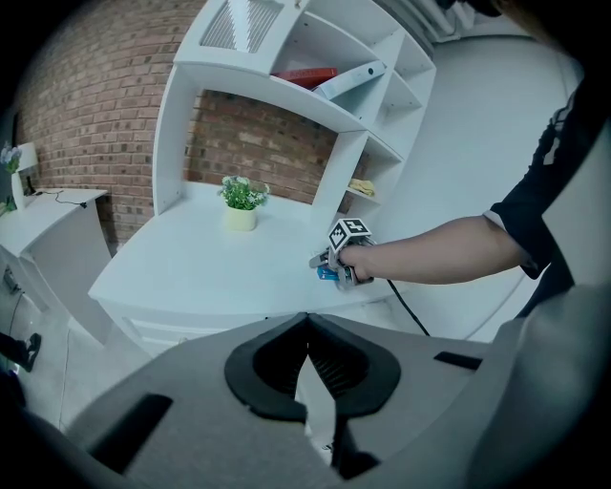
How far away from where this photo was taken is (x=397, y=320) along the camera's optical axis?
52.3 centimetres

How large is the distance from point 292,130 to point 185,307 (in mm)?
837

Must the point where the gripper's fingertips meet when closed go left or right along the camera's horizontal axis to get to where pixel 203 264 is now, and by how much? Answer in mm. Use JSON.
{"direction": "left", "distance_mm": 262}

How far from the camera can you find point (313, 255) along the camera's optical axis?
521 mm

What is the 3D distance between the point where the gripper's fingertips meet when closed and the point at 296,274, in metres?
0.30

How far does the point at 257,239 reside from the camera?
48.9 centimetres

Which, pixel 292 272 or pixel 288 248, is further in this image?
pixel 288 248

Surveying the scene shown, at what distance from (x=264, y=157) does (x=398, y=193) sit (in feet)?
3.12

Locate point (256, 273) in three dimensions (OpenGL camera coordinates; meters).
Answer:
(-0.127, -0.083, -0.358)

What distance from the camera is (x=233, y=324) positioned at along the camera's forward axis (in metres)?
0.27

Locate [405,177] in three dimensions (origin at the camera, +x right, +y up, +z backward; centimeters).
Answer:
(73.6, 47.5, -88.9)

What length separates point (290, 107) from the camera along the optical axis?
1.618ft

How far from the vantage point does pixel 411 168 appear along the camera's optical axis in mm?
838

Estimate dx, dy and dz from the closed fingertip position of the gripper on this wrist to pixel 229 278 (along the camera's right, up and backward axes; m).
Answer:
(-0.188, -0.034, -0.204)

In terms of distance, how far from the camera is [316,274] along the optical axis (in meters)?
0.44

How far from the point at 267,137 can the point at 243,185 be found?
379 mm

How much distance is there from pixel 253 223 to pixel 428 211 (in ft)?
3.29

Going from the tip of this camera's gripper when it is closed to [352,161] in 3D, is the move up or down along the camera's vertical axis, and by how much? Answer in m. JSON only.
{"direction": "up", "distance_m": 0.387}

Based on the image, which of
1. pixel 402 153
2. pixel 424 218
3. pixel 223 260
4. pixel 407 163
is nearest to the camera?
pixel 223 260

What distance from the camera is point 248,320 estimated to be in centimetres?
27.3

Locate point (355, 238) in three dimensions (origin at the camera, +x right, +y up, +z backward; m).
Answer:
(0.120, 0.008, -0.334)

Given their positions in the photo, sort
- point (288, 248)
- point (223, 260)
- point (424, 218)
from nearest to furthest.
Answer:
point (223, 260)
point (288, 248)
point (424, 218)

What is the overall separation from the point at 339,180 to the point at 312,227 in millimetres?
266

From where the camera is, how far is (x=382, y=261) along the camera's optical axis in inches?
10.76

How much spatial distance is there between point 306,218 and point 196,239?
58.9cm

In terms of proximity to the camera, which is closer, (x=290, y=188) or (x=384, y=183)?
(x=384, y=183)

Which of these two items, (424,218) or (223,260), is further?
(424,218)
